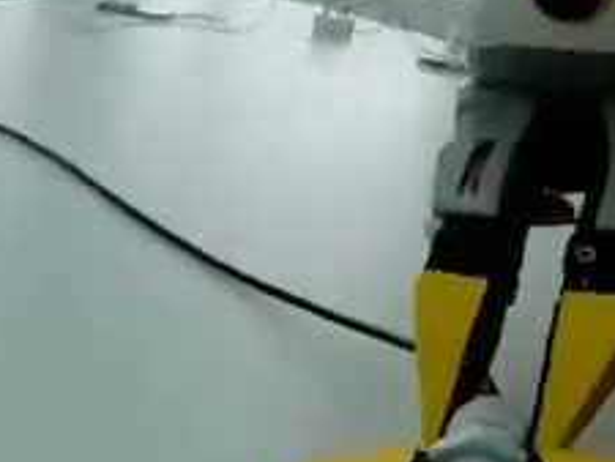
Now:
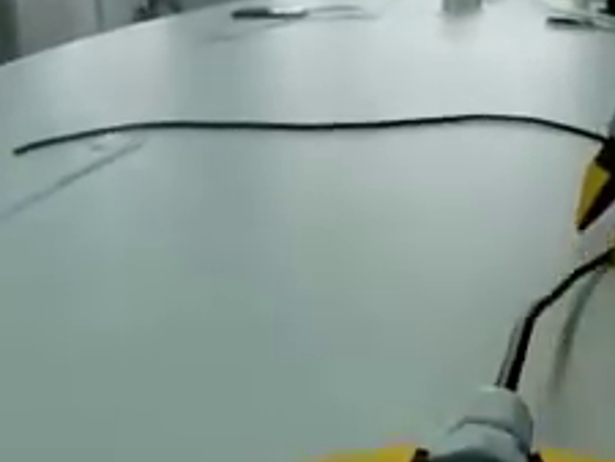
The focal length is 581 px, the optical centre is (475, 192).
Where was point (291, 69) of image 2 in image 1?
[150, 75]
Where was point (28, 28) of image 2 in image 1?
out of view
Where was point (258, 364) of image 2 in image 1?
[80, 450]
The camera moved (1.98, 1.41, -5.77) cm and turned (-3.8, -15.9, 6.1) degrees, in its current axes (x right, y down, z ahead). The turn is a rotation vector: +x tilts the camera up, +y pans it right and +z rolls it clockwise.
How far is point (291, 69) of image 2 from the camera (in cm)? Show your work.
Same point in image 1: (150, 75)
Lens distortion: too large to triangulate
Depth ≈ 77.7 cm
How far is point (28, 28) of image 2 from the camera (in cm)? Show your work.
Same point in image 1: out of view, so can't triangulate
Depth ≈ 252.4 cm
